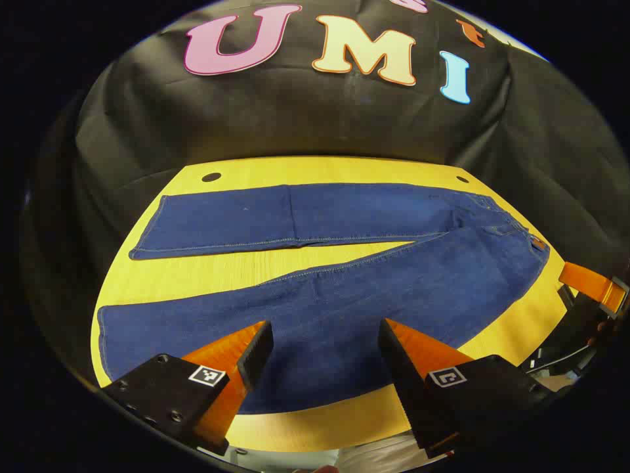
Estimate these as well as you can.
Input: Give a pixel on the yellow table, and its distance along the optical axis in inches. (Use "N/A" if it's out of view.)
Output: (x=223, y=269), 8.8 inches
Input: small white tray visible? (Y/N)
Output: N
